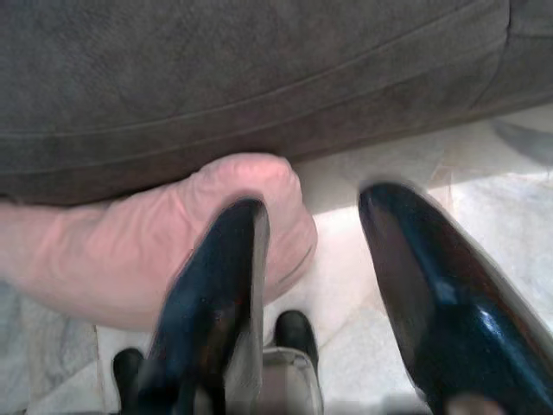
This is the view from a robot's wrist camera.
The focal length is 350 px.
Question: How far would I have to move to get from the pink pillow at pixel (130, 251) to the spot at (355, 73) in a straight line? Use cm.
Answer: 29.8 centimeters

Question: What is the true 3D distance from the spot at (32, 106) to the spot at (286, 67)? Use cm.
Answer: 21.1 centimeters

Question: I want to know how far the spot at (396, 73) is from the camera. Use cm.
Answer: 30.4 centimeters

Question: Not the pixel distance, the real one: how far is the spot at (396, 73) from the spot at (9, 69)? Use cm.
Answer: 31.4 centimeters

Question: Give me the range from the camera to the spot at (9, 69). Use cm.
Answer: 26.6 centimeters

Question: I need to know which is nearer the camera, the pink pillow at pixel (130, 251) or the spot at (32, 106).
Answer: the spot at (32, 106)

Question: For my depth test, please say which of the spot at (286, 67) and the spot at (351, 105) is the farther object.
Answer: the spot at (351, 105)

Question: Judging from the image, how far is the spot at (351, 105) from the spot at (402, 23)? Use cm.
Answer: 8.9 centimeters

